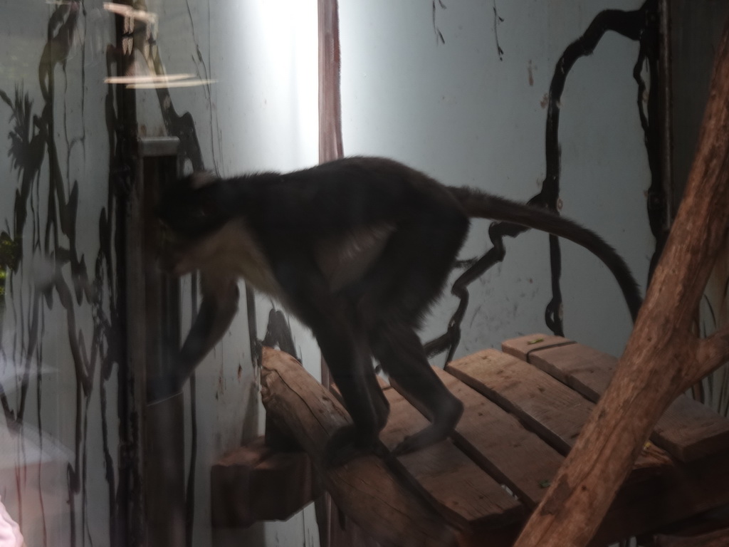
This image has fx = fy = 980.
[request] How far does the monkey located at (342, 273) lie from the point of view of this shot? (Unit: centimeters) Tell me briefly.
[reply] Estimated at 116.8 centimeters.
